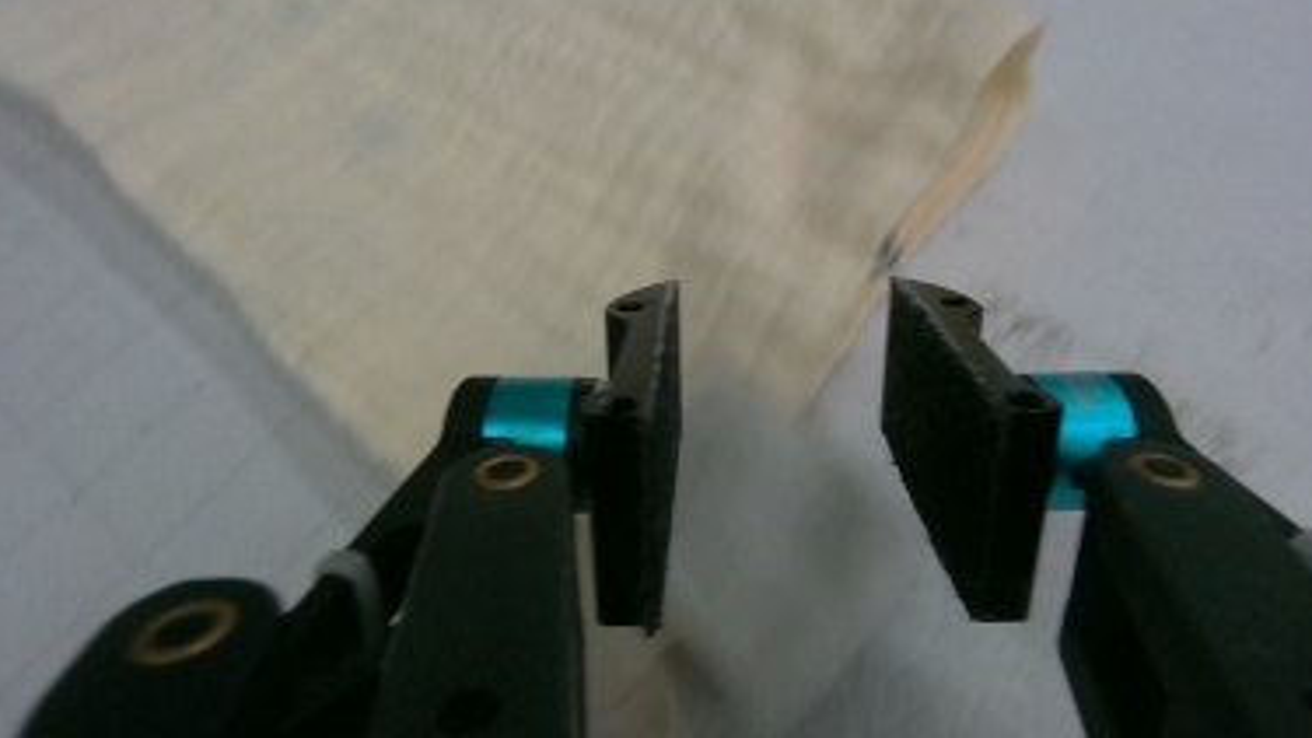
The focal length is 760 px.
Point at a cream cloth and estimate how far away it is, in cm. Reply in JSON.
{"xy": [467, 113], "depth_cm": 16.8}
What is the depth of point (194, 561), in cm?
12.0
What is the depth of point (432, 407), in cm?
13.1
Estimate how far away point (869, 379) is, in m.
0.130
